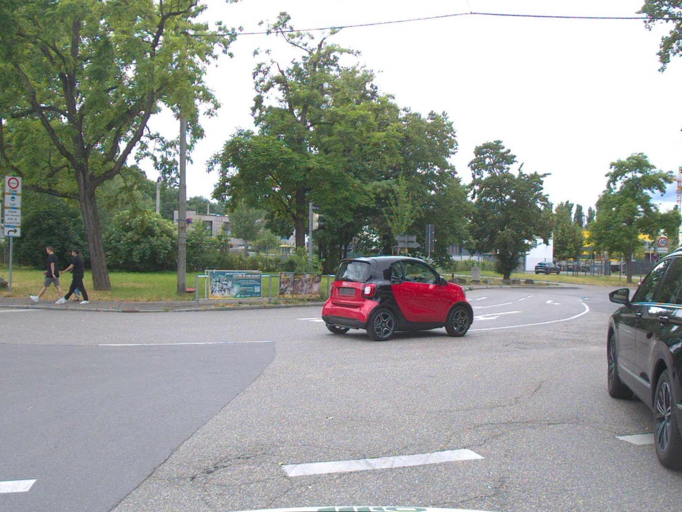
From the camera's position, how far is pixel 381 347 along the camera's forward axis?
38.2 ft

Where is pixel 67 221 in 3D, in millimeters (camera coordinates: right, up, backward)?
(-17244, 2053, -43236)

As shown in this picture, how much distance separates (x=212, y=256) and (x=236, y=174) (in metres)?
18.1

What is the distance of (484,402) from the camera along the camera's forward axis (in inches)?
286

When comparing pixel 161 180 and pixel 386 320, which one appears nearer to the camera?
pixel 386 320

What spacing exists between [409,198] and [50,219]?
23.5 m

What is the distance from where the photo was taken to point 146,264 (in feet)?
141

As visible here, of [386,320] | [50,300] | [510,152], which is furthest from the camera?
[510,152]

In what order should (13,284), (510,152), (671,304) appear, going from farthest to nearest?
(510,152) > (13,284) > (671,304)

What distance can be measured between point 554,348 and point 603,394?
4423 mm

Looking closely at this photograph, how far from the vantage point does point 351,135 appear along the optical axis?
2928 cm

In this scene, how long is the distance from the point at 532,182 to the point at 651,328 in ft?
181

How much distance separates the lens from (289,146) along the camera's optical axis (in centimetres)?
2950

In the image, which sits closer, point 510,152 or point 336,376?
point 336,376

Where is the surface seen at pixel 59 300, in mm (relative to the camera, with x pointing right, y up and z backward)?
(-9079, -1372, -22161)

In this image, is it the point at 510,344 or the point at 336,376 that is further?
the point at 510,344

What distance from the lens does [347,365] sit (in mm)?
9730

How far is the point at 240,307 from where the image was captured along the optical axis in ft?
74.7

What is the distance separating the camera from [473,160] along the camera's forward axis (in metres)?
63.3

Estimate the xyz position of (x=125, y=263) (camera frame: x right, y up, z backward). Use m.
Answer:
(-14.23, -0.47, -45.41)

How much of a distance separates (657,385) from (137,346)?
8.34m

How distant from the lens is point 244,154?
28896 mm

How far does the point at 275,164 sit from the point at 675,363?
80.5ft
